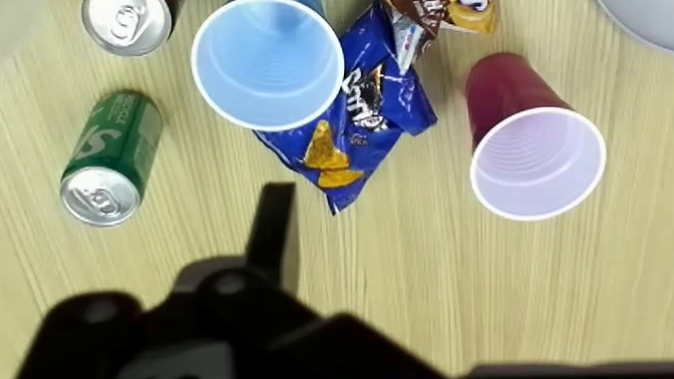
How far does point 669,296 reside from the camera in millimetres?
736

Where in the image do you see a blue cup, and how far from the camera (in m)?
(268, 63), 0.514 m

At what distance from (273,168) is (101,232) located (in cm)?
17.1

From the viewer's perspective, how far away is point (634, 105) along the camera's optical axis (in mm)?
604

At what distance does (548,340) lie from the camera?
0.77 m

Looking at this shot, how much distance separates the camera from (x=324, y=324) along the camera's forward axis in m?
0.10

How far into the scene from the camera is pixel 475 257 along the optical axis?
700mm

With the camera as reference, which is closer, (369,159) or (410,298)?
(369,159)

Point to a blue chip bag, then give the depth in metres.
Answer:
[376,123], 0.555 metres

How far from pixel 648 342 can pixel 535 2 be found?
41.5cm

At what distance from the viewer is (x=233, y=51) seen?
19.38 inches

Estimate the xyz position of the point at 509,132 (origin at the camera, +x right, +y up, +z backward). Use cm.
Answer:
(13.7, 4.5, -57.9)

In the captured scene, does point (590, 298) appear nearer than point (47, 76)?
No

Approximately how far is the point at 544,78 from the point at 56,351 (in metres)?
0.54

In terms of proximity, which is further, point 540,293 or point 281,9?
point 540,293

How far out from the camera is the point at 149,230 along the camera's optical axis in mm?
669

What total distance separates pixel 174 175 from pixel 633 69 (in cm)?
39.2

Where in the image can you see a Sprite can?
(115, 136)

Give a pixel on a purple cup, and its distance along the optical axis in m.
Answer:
(512, 102), 0.499 m

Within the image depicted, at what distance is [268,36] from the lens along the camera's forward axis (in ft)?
1.75

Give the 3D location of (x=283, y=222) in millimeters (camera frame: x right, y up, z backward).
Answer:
(-10, -6, -138)
